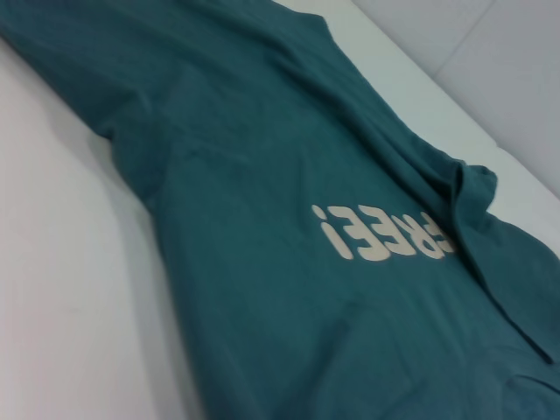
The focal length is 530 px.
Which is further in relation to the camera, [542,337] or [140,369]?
[542,337]

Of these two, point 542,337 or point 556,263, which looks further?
point 556,263

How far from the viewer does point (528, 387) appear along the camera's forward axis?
1.183ft

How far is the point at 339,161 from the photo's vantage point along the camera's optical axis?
47.0 cm

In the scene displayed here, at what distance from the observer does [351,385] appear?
0.851ft

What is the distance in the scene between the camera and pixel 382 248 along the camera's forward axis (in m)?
0.40

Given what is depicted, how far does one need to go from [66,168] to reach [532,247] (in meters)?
0.41

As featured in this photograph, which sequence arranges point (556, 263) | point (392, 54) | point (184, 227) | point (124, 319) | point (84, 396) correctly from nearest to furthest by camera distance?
point (84, 396) → point (124, 319) → point (184, 227) → point (556, 263) → point (392, 54)

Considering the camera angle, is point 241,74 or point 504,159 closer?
point 241,74

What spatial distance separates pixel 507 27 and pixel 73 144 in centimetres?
82.1

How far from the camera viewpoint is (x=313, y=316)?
288 millimetres

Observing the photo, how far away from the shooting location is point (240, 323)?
250 mm

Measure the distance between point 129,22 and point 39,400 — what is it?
0.34 metres

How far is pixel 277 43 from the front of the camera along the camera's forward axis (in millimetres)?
577

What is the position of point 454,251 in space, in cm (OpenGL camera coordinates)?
(15.6, -3.2, -46.3)

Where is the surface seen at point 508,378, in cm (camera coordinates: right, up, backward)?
(15.4, -10.8, -35.5)

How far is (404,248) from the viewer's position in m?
0.41

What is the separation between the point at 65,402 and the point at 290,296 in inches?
5.16

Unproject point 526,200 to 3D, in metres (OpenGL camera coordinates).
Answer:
(0.339, 0.018, -0.725)

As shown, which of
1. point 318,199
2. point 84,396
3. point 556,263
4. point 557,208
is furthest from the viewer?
point 557,208

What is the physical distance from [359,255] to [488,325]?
0.12 metres

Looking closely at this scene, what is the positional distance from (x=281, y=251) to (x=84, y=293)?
0.407ft

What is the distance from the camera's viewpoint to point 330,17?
0.89 metres
